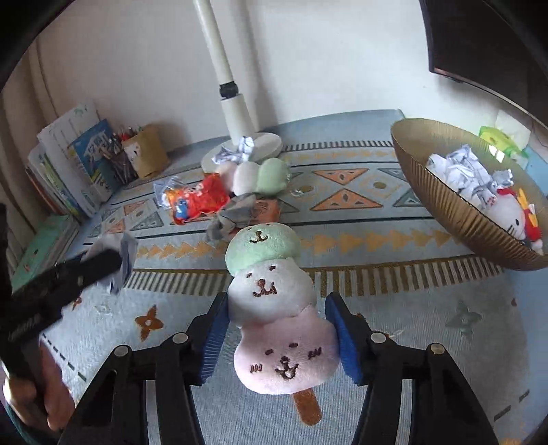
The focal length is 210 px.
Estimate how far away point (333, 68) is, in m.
0.298
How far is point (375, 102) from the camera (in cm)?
33.5
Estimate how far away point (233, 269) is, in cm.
13.2
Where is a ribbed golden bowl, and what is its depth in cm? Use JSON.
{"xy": [417, 138], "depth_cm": 21.8}
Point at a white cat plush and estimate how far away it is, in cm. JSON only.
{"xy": [269, 291], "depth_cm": 10.6}
